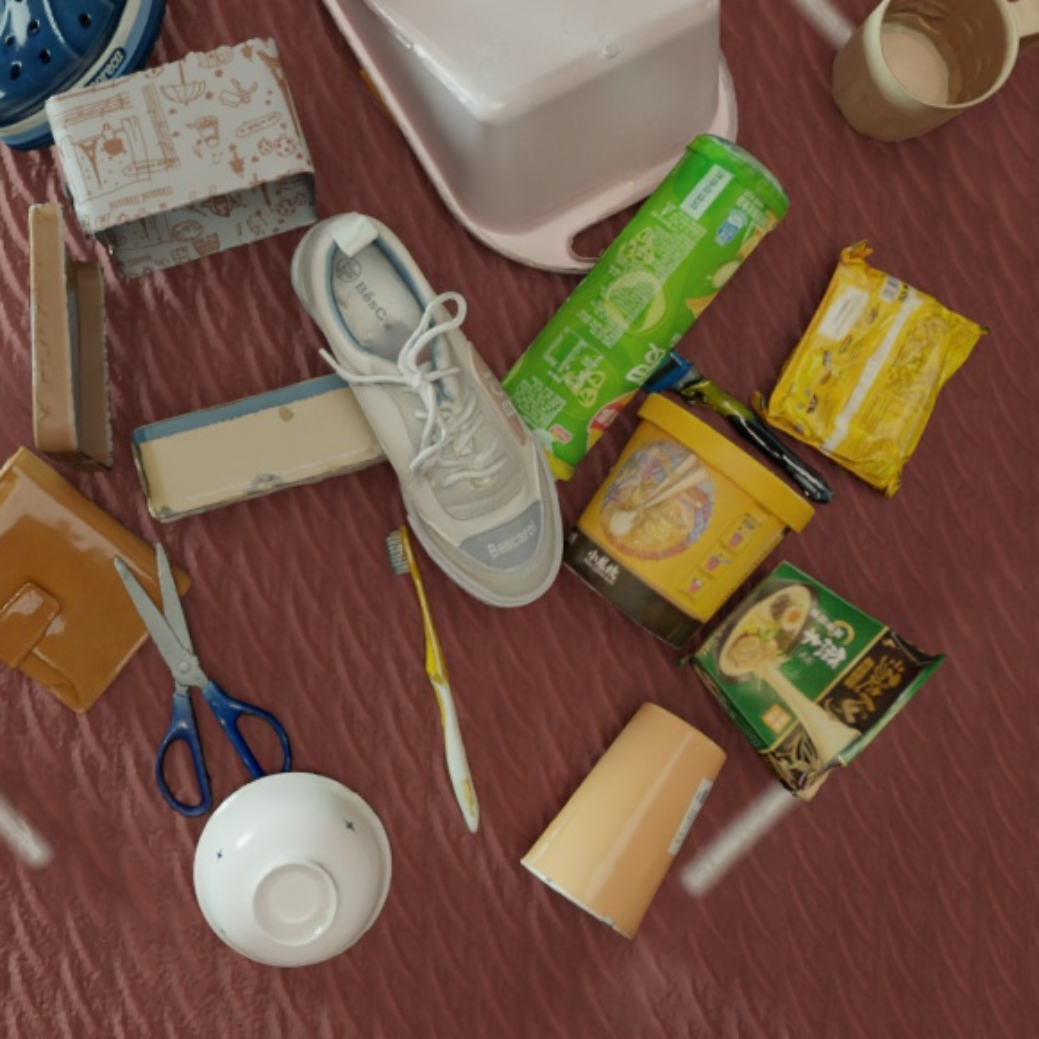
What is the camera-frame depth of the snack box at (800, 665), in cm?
97.3
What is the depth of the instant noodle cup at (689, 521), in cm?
97.0
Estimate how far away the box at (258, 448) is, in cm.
97.0
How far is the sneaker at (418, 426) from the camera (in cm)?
89.3
